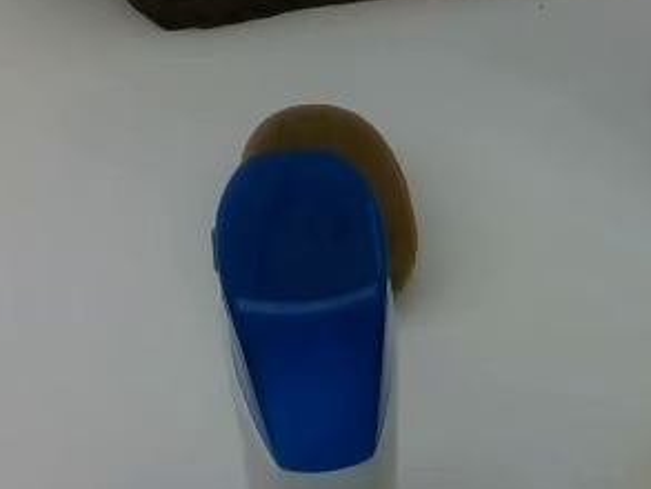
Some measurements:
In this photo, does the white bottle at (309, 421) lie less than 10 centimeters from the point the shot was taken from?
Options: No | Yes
No
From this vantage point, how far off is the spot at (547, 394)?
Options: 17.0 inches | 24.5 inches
17.0 inches
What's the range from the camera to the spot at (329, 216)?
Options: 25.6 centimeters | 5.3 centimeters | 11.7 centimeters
25.6 centimeters
